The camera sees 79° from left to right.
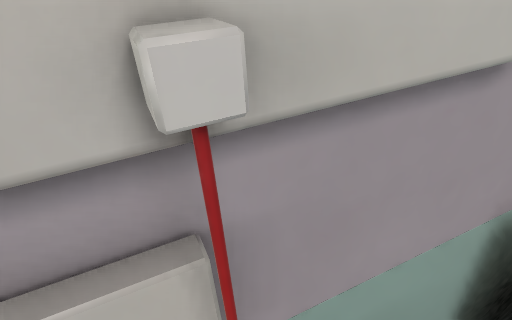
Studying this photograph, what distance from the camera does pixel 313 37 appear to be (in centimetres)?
13.4

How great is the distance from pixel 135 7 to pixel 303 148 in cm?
15.1

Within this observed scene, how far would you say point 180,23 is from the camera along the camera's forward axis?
10.2 cm

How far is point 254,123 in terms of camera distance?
142 mm

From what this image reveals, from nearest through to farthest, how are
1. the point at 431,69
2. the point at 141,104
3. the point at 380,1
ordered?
1. the point at 141,104
2. the point at 380,1
3. the point at 431,69

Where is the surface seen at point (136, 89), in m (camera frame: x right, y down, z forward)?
(-0.043, -0.025, 0.113)

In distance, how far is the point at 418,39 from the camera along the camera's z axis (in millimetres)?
159

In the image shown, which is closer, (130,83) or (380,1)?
(130,83)

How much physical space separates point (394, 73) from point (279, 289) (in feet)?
0.721

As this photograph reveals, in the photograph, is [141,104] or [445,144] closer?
[141,104]

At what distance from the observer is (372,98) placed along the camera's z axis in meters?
0.233

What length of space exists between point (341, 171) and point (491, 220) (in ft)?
1.039

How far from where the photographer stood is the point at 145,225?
201 mm

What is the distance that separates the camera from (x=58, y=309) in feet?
0.568

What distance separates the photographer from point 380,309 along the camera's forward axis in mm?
413

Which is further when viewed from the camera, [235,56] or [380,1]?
[380,1]

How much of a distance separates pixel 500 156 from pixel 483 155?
0.119ft

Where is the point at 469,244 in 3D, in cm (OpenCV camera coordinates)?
(29.8, 11.8, 43.8)

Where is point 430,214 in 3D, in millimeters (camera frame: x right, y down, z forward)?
(196, 61, 352)

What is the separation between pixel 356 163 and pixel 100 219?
19.3 centimetres

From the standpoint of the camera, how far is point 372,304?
1.297ft

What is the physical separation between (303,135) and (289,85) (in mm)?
86

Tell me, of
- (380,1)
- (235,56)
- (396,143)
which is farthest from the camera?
(396,143)
